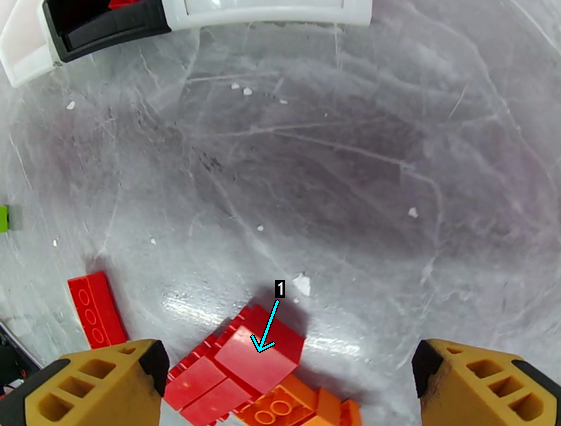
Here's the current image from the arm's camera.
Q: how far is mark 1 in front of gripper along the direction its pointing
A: Mark 1 is 3.7 centimetres ahead.
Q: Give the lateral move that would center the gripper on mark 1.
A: It's 1.7 centimetres to the left.
